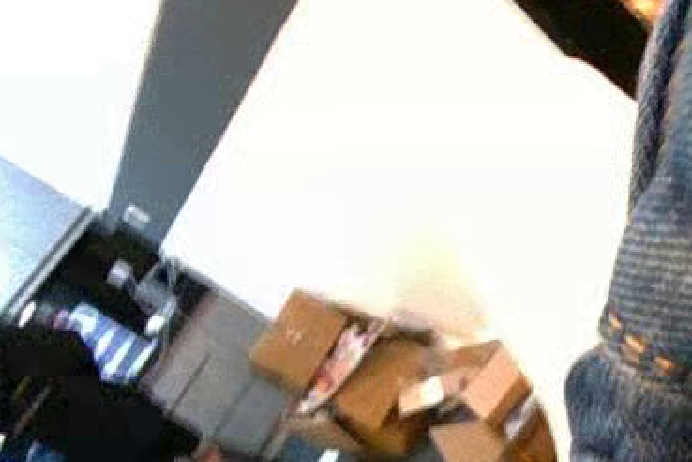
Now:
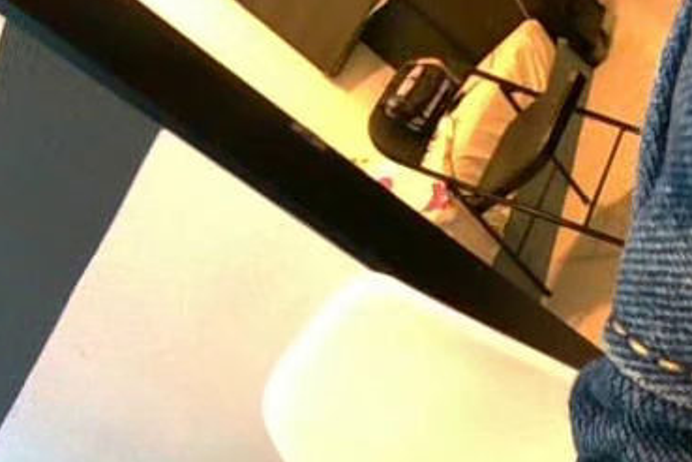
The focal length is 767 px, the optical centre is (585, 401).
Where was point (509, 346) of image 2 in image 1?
out of view
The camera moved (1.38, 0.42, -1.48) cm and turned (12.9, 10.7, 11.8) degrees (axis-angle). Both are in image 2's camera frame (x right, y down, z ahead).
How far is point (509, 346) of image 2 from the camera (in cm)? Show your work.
In image 1: out of view, so can't triangulate
Estimated depth: about 85.0 cm
